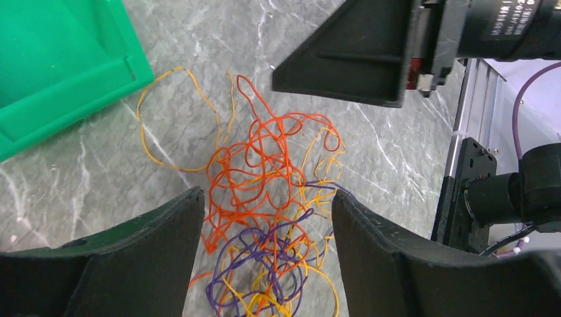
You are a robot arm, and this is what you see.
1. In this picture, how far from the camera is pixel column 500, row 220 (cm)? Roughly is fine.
~36 cm
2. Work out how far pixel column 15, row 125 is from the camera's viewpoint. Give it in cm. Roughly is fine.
~18 cm
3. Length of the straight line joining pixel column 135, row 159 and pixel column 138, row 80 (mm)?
~66 mm
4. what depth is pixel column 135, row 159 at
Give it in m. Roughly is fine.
~0.24 m
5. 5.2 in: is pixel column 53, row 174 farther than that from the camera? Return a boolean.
true
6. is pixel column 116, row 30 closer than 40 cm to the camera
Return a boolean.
true
